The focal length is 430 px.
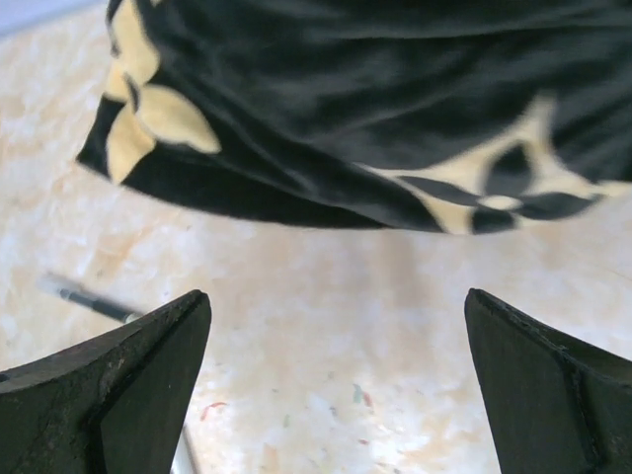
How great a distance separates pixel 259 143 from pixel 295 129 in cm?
5.8

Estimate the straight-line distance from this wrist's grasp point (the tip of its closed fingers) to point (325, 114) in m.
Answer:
0.112

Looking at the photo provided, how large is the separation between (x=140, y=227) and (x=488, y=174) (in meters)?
0.276

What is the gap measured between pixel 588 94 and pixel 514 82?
0.038m

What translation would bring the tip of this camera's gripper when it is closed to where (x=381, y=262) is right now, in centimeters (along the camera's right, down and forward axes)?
(3.9, -0.4, 15.3)

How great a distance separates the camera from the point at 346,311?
0.302 meters

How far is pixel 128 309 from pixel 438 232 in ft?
0.819

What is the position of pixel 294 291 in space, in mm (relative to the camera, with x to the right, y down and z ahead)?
(-15, 40, 315)

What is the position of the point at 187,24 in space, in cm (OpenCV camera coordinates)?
(-7.2, -11.9, 24.4)

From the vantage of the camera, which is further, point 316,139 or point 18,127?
point 18,127

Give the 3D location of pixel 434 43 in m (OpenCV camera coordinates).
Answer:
(0.050, -0.081, 0.176)

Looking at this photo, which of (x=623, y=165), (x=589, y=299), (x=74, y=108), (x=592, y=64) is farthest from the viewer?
(x=74, y=108)

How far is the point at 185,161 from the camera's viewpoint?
34.8cm

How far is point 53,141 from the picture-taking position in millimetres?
408

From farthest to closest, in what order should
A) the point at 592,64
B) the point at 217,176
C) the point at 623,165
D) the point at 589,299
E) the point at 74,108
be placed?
1. the point at 74,108
2. the point at 217,176
3. the point at 589,299
4. the point at 623,165
5. the point at 592,64

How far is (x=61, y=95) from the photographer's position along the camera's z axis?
1.368ft

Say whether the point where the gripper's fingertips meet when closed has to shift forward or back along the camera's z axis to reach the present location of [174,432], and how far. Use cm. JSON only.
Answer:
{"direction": "back", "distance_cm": 2.8}

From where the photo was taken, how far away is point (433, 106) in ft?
0.638

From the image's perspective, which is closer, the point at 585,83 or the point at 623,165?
the point at 585,83

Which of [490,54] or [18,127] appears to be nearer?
[490,54]

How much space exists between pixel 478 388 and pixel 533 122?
169 mm

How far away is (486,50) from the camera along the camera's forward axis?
0.177 meters

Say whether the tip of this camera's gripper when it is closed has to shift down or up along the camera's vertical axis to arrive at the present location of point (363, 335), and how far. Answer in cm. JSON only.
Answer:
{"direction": "down", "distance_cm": 4.7}

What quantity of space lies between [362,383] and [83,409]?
233mm

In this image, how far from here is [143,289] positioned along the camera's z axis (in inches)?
13.83

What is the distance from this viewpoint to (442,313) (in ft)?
0.928

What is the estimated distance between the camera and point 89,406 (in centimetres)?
8.1
